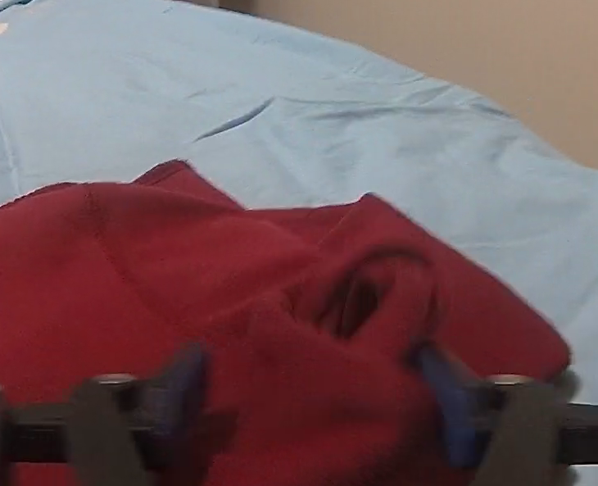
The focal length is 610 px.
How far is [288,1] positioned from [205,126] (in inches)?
82.88

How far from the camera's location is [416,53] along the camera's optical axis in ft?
6.245

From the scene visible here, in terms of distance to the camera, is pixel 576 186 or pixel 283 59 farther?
pixel 283 59

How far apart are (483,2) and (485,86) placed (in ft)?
0.814

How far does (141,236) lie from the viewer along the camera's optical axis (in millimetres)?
254

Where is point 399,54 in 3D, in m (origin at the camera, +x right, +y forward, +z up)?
(0.335, 1.969, 0.628)

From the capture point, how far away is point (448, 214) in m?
0.356

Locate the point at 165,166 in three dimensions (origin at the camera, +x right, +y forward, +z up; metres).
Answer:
(-0.081, 0.365, 0.046)

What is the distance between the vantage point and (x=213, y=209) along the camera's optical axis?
266mm

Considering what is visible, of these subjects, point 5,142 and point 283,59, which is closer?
point 5,142

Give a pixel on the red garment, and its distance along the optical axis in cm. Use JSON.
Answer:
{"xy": [109, 297], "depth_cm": 21.5}

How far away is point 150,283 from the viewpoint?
222mm

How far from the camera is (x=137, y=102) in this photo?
566mm

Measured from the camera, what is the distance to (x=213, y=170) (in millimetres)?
436

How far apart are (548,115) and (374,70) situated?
43.79 inches

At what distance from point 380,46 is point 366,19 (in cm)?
11.6

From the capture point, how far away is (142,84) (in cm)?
61.8

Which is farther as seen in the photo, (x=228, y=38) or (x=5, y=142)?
(x=228, y=38)
